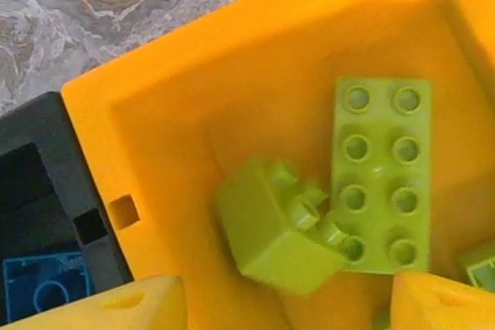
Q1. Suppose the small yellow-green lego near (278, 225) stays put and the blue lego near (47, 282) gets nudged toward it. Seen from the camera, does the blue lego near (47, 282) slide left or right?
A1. right

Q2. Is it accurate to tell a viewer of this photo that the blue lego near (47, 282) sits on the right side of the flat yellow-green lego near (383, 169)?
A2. no

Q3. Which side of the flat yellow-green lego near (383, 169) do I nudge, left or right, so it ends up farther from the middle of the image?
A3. left

